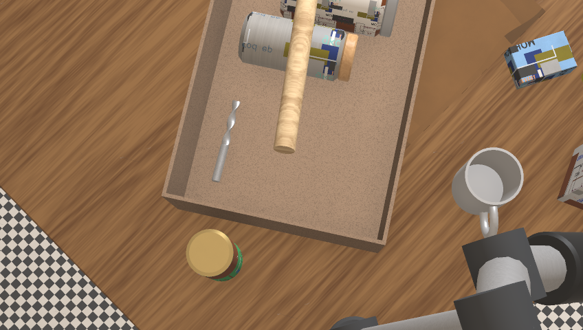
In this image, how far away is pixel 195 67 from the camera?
3.287 ft

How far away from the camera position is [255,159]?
1.10 metres

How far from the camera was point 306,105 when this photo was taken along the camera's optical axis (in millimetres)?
1110

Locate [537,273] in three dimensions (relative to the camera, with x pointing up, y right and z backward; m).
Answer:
(-0.087, 0.197, -0.687)

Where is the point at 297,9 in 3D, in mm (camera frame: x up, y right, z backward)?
(185, 7, -1018)

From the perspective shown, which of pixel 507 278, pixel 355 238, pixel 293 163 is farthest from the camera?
pixel 293 163

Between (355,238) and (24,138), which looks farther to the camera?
(24,138)

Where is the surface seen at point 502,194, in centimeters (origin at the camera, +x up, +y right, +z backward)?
(-3.8, 26.7, -108.4)

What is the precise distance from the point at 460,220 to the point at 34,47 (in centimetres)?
60.3

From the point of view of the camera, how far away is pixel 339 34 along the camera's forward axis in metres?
1.06

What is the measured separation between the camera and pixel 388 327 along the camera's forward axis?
79.3 centimetres

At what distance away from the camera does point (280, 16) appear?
1.13 metres

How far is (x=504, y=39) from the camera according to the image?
3.681ft

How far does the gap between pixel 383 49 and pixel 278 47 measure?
149 millimetres

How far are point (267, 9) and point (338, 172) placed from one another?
23.8 centimetres

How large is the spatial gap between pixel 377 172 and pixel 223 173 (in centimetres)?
19.6

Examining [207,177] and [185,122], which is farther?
[207,177]

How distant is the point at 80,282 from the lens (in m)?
1.96

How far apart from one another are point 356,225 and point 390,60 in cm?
22.2

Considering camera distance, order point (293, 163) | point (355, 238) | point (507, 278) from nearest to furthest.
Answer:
point (507, 278) < point (355, 238) < point (293, 163)

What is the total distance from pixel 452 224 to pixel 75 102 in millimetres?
513

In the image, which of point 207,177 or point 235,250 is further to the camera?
point 207,177

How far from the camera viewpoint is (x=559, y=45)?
1087 mm
